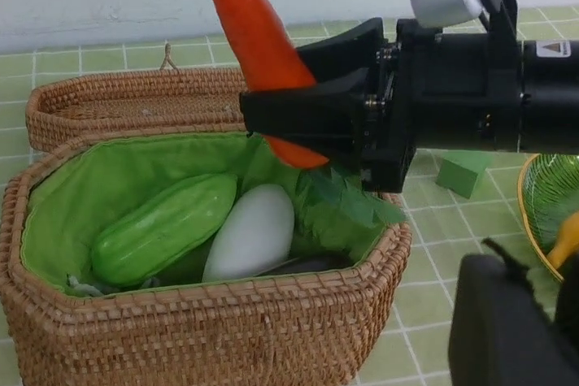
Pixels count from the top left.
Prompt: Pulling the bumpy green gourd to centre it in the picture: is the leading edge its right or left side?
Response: right

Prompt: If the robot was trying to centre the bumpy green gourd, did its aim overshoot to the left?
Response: no

